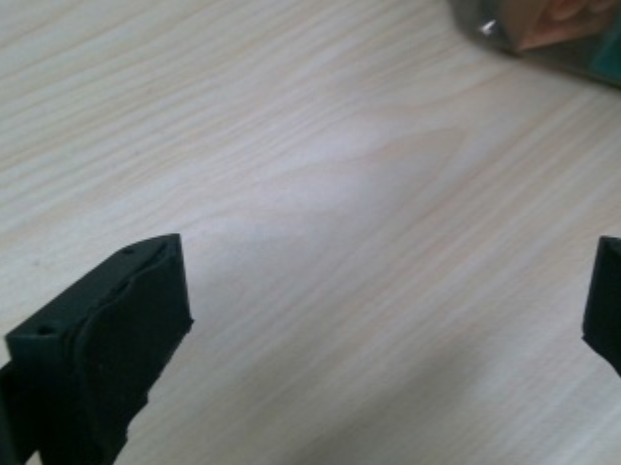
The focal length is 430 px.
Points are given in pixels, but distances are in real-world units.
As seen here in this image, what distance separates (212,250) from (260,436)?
0.188ft

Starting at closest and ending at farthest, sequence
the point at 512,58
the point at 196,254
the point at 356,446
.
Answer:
the point at 356,446
the point at 196,254
the point at 512,58

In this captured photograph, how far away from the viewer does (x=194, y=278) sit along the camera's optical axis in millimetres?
138

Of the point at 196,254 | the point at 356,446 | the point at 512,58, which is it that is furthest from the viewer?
the point at 512,58

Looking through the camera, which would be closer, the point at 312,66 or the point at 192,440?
the point at 192,440

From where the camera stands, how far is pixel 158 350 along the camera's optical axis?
7.9cm

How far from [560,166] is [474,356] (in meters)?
0.077

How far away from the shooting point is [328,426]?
0.120 metres

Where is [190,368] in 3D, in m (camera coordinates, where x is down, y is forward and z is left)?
(0.039, 0.128, 0.034)

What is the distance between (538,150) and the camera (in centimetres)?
15.1

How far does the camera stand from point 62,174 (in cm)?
15.5

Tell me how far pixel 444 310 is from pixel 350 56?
0.105 m

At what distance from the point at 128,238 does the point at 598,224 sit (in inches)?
6.14

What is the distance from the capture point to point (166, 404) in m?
0.125

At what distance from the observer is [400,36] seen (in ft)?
0.569

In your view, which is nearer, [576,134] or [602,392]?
[602,392]

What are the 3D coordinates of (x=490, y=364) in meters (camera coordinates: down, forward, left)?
(0.039, 0.124, -0.053)

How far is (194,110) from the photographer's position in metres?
0.163

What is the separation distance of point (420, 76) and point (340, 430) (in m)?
0.129

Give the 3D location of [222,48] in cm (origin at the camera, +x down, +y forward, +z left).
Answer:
(-7.2, 17.4, 3.4)

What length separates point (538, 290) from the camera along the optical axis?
0.132 metres

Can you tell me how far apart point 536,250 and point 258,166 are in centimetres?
9.8
